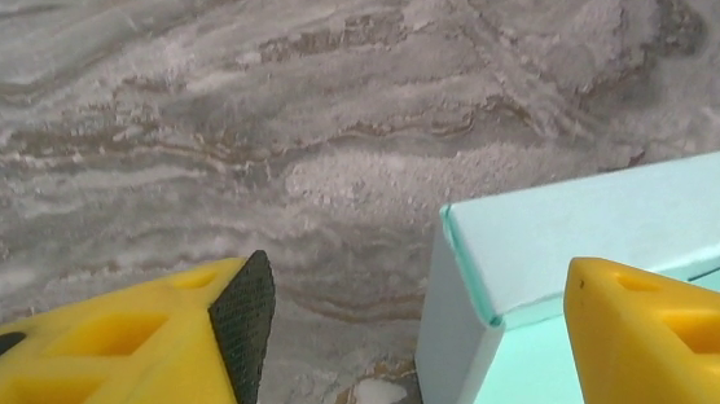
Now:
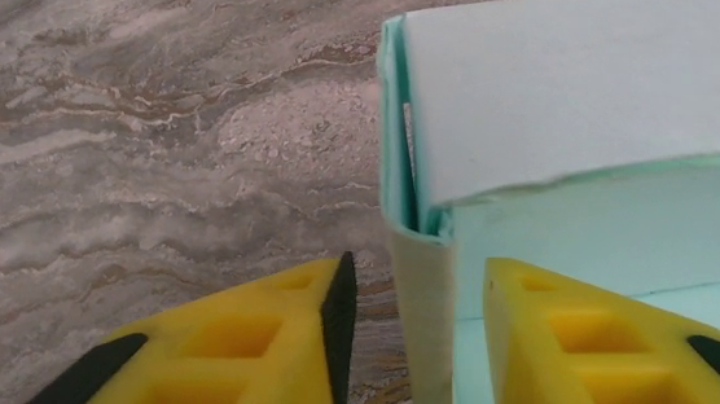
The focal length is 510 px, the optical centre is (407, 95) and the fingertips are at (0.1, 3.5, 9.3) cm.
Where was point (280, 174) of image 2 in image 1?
[333, 216]
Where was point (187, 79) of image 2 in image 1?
[255, 135]
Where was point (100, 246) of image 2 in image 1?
[210, 256]
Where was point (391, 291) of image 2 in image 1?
[412, 302]
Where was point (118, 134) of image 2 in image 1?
[208, 173]
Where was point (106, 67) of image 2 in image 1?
[189, 116]
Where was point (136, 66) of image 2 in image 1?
[213, 118]
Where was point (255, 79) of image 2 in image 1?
[308, 142]
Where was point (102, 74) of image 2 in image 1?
[187, 122]
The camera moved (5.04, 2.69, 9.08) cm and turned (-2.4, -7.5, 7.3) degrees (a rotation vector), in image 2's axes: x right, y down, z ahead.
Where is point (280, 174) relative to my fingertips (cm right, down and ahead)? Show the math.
In image 1: (333, 216)
Lens distortion: small
With the camera's turn undone = (333, 216) rotated by (2.4, 7.5, -7.3) degrees = (415, 197)
Shift in x = 415 - 280 = 135 px
Pixels from centre = 415 - 407 = 8 px
Depth = (focal length * move right - pixels from centre * move ahead) / shift = (510 * 5.04 - 8 * 9.08) / 135 = (2570.4 - 72.64) / 135 = 2497.76 / 135 = 18.5 cm
Right of the camera = (x - centre x) * depth / focal length = (280 - 407) * 18.5 / 510 = -4.6 cm
Down from the camera = (y - centre y) * depth / focal length = (174 - 95) * 18.5 / 510 = 2.9 cm
Offset = (right, down, depth) - fingertips = (-4.6, 2.9, 18.5) - (0.1, 3.5, 9.3) = (-4.7, -0.6, 9.2) cm
Would the fingertips close on that exact spot? no
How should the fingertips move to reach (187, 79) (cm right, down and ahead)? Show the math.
In image 1: (255, 135)
Lens distortion: small
With the camera's turn undone = (255, 135) rotated by (2.4, 7.5, -7.3) degrees = (330, 127)
Shift in x = 330 - 187 = 143 px
Pixels from centre = 330 - 407 = -77 px
Depth = (focal length * move right - pixels from centre * move ahead) / shift = (510 * 5.04 - (-77) * 9.08) / 143 = (2570.4 - (-699.16)) / 143 = 3269.56 / 143 = 22.9 cm
Right of the camera = (x - centre x) * depth / focal length = (187 - 407) * 22.9 / 510 = -9.9 cm
Down from the camera = (y - centre y) * depth / focal length = (79 - 95) * 22.9 / 510 = -0.7 cm
Offset = (right, down, depth) - fingertips = (-9.9, -0.7, 22.9) - (0.1, 3.5, 9.3) = (-10.0, -4.2, 13.6) cm
Would the fingertips close on that exact spot? no
